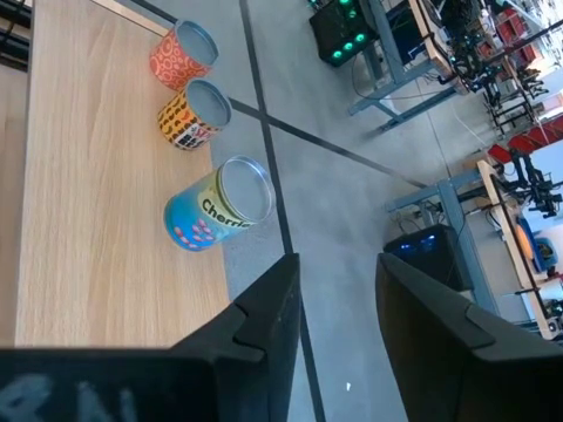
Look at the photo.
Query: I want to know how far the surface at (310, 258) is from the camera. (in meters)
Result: approximately 2.229 meters
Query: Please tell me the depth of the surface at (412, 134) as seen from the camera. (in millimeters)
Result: approximately 4491 millimeters
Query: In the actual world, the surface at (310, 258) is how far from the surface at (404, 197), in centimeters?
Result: approximately 152.9 centimeters
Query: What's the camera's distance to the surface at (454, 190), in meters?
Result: approximately 2.870 meters
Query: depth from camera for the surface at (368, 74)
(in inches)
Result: approximately 145.4 inches
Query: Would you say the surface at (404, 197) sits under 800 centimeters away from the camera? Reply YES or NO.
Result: YES
